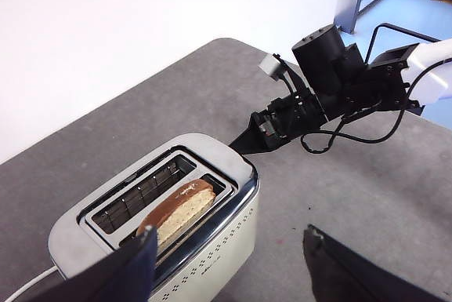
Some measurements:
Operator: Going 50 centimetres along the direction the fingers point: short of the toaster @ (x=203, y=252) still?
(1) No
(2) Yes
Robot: (1)
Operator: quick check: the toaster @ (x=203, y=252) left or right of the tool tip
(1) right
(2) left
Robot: (2)
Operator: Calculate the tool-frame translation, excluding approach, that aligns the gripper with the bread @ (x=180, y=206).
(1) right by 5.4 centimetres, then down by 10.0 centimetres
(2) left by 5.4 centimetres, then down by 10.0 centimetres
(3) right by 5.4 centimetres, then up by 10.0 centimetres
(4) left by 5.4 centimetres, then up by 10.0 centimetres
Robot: (2)
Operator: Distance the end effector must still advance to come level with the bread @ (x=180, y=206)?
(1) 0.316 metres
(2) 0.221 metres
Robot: (2)
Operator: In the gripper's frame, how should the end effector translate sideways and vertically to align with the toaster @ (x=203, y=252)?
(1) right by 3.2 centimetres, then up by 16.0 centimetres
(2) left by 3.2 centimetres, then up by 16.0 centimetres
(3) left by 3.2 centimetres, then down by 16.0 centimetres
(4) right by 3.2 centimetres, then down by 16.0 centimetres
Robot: (3)
